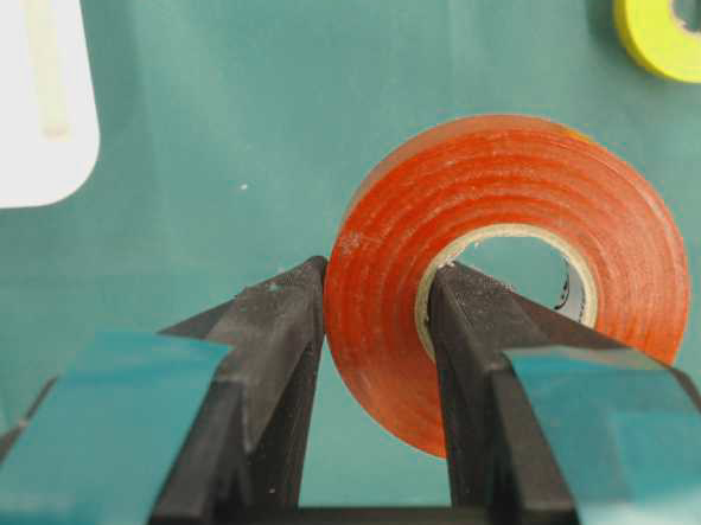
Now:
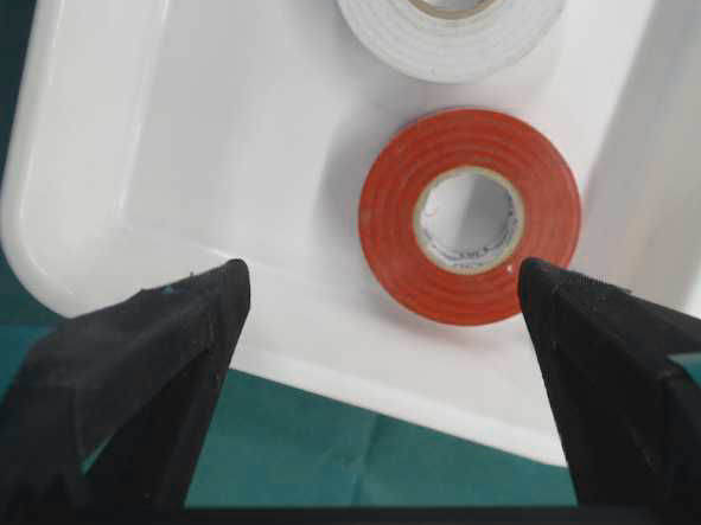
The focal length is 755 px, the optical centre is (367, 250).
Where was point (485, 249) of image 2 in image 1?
out of view
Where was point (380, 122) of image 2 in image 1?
out of view
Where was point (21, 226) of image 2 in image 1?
out of view
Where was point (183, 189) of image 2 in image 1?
out of view
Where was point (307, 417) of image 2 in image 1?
out of view
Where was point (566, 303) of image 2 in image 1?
on the gripper
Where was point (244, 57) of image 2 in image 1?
out of view
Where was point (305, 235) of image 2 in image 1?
out of view
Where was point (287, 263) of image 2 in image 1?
out of view
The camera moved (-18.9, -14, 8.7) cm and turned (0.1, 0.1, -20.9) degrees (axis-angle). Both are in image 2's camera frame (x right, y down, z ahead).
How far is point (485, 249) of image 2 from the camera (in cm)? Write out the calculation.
In image 1: out of view, so can't triangulate
Depth ≈ 26.9 cm
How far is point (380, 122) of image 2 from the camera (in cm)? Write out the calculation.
In image 1: out of view, so can't triangulate
Depth ≈ 26.4 cm
